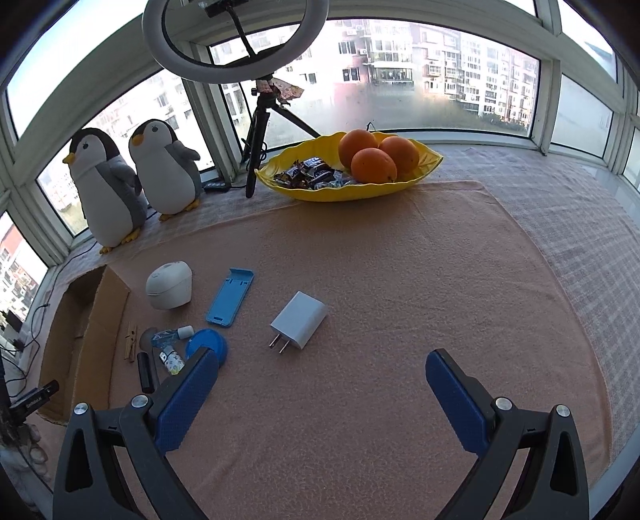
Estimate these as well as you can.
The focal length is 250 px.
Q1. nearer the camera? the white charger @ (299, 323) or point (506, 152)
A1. the white charger @ (299, 323)

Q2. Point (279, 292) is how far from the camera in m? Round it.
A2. ~0.28 m

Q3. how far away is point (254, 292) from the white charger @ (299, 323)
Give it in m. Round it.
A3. ~0.09 m

